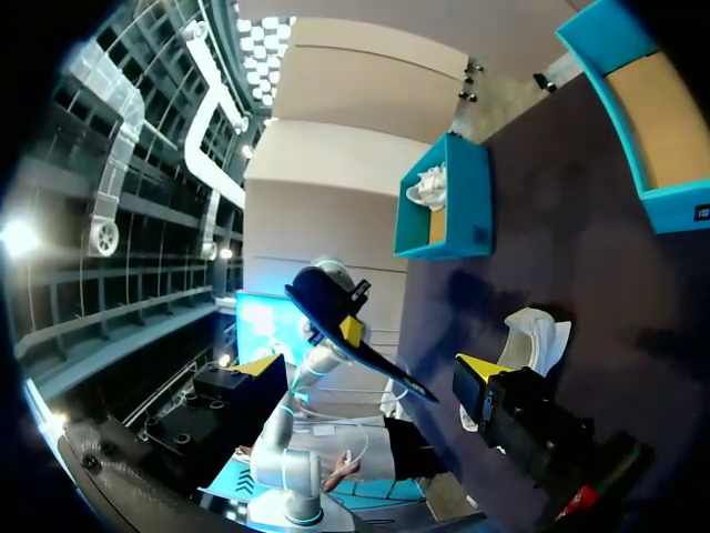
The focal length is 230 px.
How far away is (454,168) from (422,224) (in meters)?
0.380

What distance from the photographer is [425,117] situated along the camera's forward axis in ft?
6.223

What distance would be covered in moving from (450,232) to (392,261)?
1.661 m

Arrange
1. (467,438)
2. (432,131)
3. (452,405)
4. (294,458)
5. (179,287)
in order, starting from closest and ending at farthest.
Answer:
1. (294,458)
2. (467,438)
3. (452,405)
4. (432,131)
5. (179,287)

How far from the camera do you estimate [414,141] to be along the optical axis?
2.085m

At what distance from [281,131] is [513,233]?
2077 millimetres

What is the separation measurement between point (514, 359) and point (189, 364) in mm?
7425

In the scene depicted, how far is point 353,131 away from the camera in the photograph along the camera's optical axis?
1.913 m

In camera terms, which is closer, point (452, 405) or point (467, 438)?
point (467, 438)

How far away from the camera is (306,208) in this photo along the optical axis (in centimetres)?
176.6

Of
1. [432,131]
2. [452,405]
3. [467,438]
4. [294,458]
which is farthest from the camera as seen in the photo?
[432,131]

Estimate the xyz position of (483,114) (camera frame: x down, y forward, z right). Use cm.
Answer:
(-143.3, 157.9, 101.8)

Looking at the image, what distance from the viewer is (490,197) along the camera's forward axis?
52.0 centimetres

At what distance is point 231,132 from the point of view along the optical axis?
4916 millimetres

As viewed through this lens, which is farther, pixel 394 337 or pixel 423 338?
pixel 394 337

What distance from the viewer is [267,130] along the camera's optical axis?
169.6cm

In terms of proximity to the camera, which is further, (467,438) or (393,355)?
(393,355)

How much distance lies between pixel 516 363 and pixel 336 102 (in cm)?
229.0

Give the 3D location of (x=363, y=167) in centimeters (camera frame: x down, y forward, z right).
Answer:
(-87.7, 179.6, -6.0)

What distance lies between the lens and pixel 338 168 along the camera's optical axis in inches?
68.37

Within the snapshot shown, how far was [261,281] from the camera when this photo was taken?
6.471ft

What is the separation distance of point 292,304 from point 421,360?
1.216m

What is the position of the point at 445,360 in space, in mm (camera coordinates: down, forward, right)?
(272, 670, 234)
